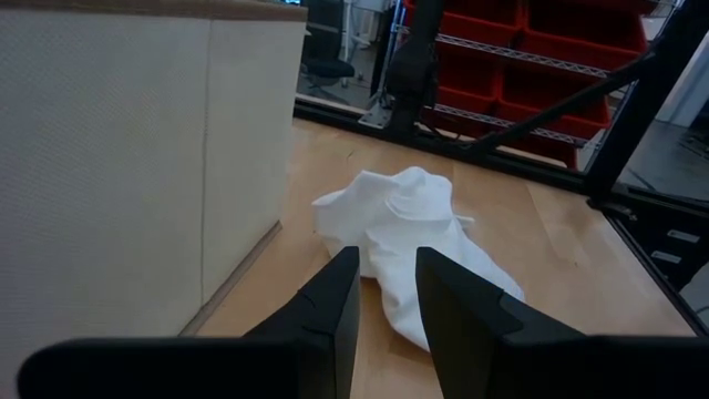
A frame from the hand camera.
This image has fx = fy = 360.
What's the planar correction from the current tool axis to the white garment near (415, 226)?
38 mm right and 66 mm down.

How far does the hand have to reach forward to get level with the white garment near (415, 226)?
181 mm.

